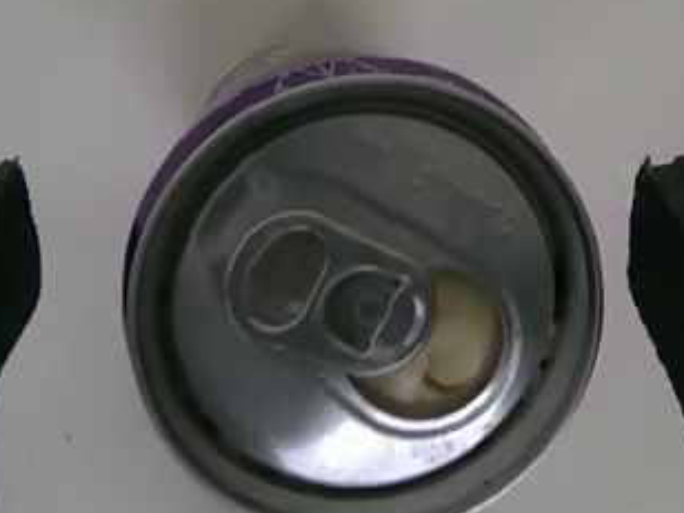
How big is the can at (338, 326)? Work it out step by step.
Actual size ~ 5.5 cm
Edges: (220, 493), (499, 103)
Size in the image = sqrt((499 - 220)**2 + (493 - 103)**2) = 480 px
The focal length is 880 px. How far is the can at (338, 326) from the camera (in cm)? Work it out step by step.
Distance from the camera = focal length * actual size / size in the image = 880 * 5.5 / 480 = 10.1 cm
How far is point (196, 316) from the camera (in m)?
0.097
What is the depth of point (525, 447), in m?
0.105
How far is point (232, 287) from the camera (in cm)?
9.6
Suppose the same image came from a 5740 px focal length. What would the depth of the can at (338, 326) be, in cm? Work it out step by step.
Distance from the camera = focal length * actual size / size in the image = 5740 * 5.5 / 480 = 65.8 cm
